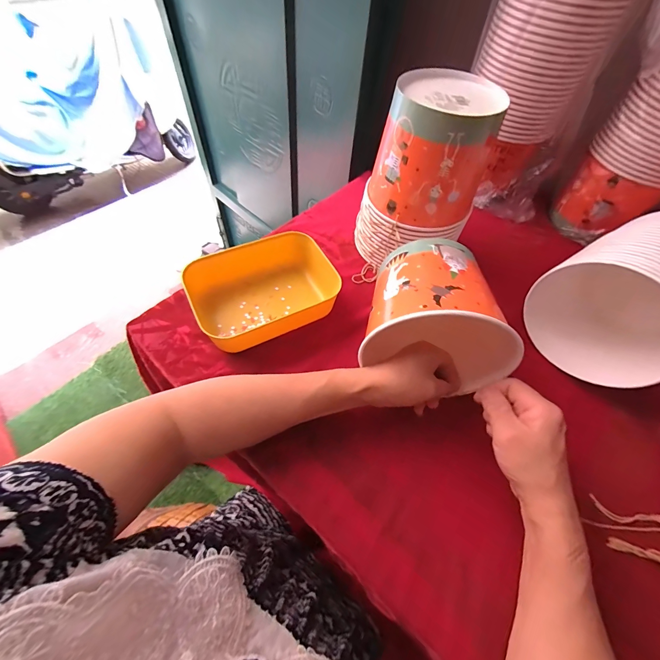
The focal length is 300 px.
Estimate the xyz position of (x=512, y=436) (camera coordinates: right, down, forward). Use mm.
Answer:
(166, 97, 277)

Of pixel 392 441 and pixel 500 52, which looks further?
pixel 500 52

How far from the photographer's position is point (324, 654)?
247mm

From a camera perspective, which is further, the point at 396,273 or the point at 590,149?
the point at 590,149

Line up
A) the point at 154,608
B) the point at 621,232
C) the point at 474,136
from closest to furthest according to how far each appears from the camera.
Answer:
the point at 154,608, the point at 474,136, the point at 621,232

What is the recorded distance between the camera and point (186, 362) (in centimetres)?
39.6

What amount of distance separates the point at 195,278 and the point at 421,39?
528 mm

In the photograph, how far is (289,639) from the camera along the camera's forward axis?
243mm

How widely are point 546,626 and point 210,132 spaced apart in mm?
1386

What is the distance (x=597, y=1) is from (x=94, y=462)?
0.75m

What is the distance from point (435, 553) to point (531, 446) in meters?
0.14

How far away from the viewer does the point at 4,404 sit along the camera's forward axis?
1.23 m

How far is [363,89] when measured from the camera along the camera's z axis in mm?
545

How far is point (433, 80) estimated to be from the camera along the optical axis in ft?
1.24

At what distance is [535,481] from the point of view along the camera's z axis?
0.866 ft

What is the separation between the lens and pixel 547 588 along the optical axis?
246mm

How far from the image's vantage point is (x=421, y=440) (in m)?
0.35

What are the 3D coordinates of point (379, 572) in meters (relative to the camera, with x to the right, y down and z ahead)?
(0.048, 0.236, 0.297)

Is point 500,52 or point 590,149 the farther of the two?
point 590,149

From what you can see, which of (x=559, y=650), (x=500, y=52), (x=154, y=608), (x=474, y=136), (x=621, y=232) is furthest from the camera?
(x=500, y=52)

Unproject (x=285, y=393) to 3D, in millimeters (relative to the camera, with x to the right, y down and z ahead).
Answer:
(-45, 64, 309)

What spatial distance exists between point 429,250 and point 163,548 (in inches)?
14.68

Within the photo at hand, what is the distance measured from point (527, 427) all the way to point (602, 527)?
177 millimetres
